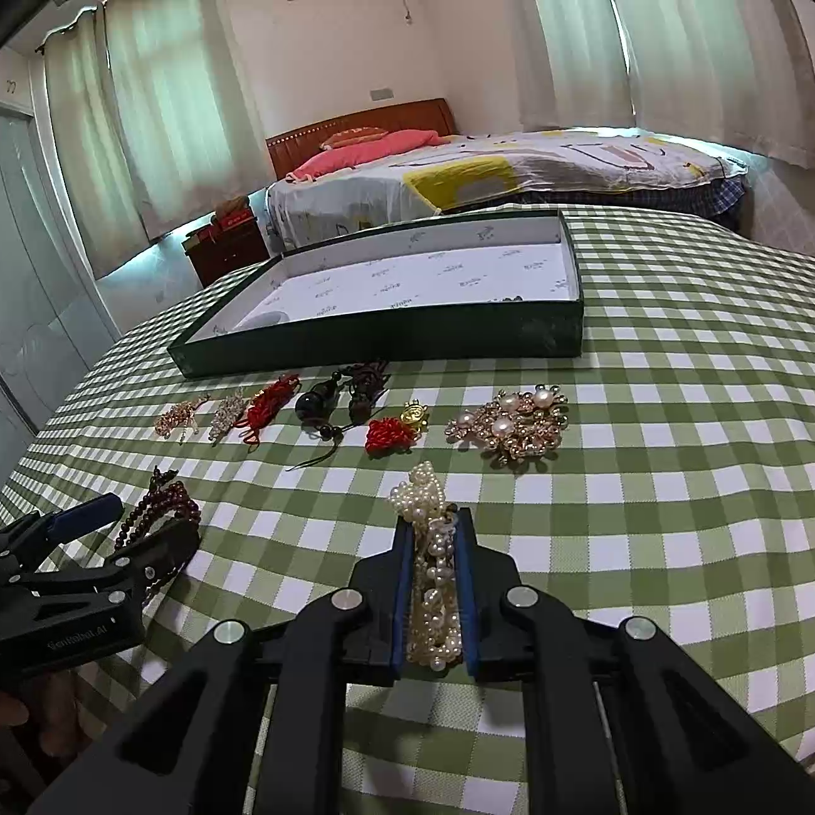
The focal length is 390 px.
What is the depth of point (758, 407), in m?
0.141
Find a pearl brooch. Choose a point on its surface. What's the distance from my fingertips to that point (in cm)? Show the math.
Where the fingertips would meet: at (435, 536), depth ≈ 12.9 cm
Pearl brooch: at (514, 425), depth ≈ 15.6 cm
Ahead = object depth - fingertip depth = 15.6 - 12.9 = 2.7 cm
Right of the fingertips ≈ 3.3 cm
Down from the fingertips ≈ -3.8 cm
Distance = √(ahead² + right² + down²) = √(2.7² + 3.3² + (-3.8)²) = 5.7 cm
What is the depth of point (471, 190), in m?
0.575
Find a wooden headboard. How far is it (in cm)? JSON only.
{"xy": [291, 148], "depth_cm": 183.6}
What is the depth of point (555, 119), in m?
1.416
